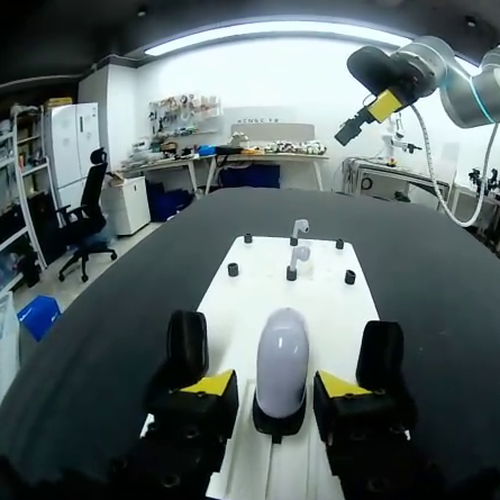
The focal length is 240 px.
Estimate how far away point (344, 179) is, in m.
2.603
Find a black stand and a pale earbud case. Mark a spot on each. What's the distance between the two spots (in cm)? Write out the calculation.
Black stand: at (279, 425), depth: about 9.7 cm
Pale earbud case: at (283, 354), depth: about 9.3 cm
Offset across the image: about 3.8 cm
Depth offset = 9.7 - 9.3 = 0.4 cm
Distance = sqrt(offset across the image^2 + depth offset^2) = sqrt(3.8^2 + 0.4^2) = 3.8 cm
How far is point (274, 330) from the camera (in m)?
0.099
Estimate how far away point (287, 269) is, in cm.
23.6
